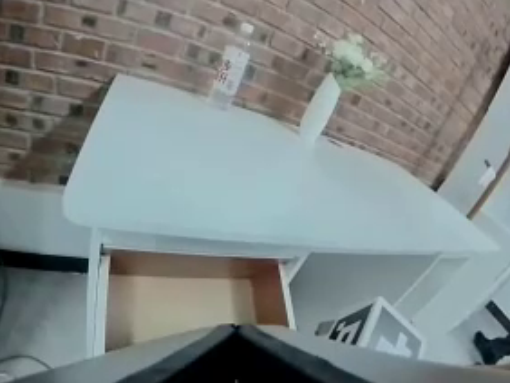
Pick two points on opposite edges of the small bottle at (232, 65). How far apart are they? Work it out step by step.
Real size: about 21.6 cm
Edges: (218, 105), (248, 23)
Size in the image = sqrt((248 - 218)^2 + (105 - 23)^2) = 87 px
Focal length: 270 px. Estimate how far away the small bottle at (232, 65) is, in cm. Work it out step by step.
Depth = focal length * real size / size in the image = 270 * 21.6 / 87 = 67.0 cm
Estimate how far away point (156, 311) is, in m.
0.41
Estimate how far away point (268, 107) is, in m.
0.87
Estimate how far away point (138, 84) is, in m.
0.64
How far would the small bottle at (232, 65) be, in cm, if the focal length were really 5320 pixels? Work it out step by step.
Depth = focal length * real size / size in the image = 5320 * 21.6 / 87 = 1320.8 cm
